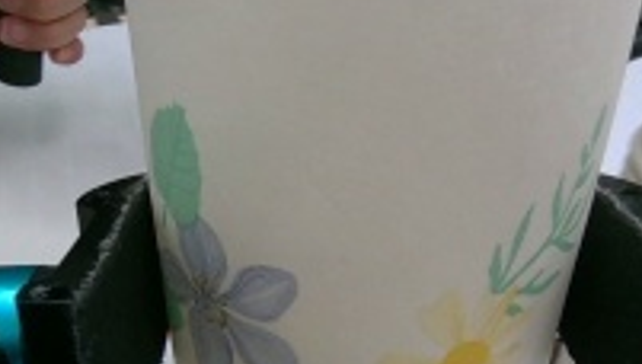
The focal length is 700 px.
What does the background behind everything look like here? It's a blurry, pale whitish-grey surface with a few dark objects near the edges.
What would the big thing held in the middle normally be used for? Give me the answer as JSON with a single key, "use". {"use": "holding drinks"}
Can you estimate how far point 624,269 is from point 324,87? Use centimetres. 4.2 cm.
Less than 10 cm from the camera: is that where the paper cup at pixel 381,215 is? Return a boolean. True
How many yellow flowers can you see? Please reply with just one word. One
